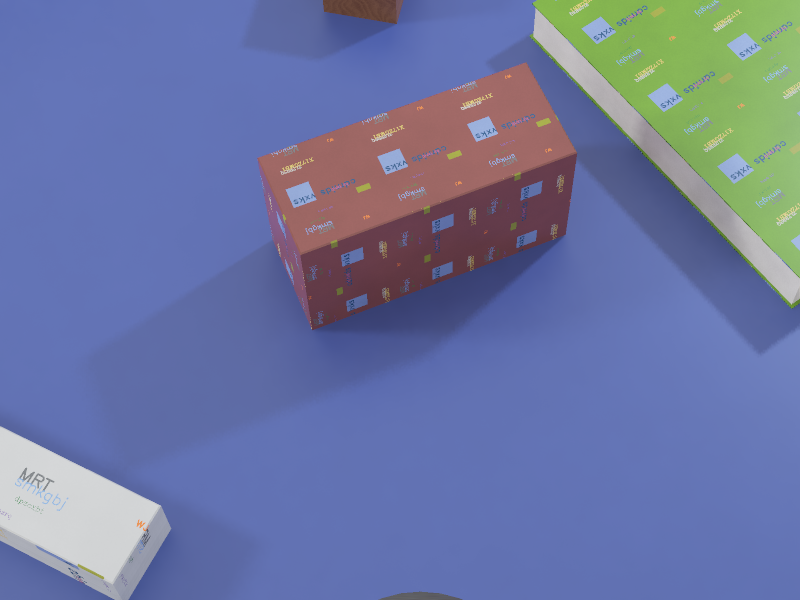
The straight-line distance between the surface at x=262, y=15 and the box at x=419, y=194 is 23.8 centimeters.
From the viewpoint, the surface at x=262, y=15 is farther than the surface at x=533, y=151 by approximately 16.2 centimeters.
The 3D distance between the surface at x=744, y=34 and the surface at x=469, y=125 comes to 20.9 centimeters.
The distance between the lens and the box at x=419, y=194 is 85.4 centimeters.
